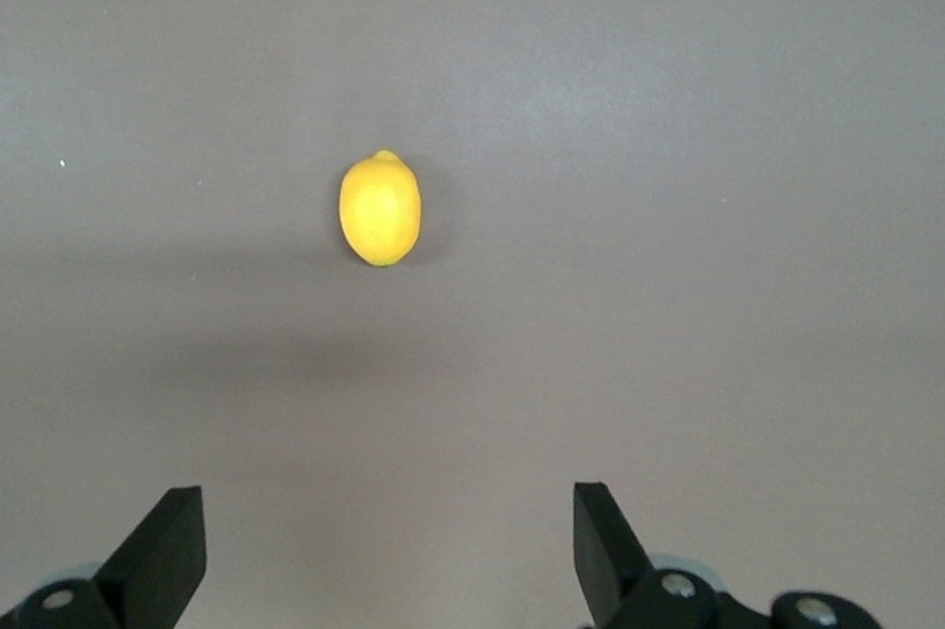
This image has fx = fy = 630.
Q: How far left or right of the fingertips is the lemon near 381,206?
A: left 2.4 centimeters
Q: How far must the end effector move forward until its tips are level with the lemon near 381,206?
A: 33.1 centimeters
